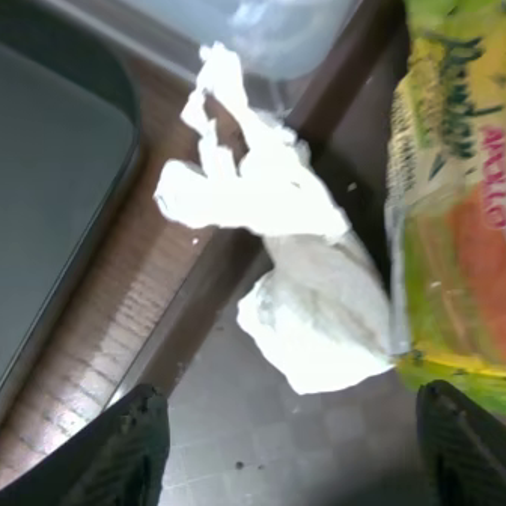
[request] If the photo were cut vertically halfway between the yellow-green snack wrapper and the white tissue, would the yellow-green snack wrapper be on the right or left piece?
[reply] right
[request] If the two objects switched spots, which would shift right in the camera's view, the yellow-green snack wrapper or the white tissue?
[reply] the white tissue
